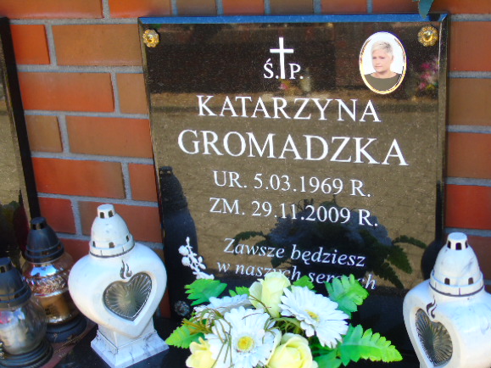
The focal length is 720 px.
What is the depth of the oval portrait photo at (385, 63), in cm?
99.1
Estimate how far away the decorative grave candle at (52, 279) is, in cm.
128.6
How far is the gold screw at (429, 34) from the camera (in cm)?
95.6
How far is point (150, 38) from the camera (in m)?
1.095
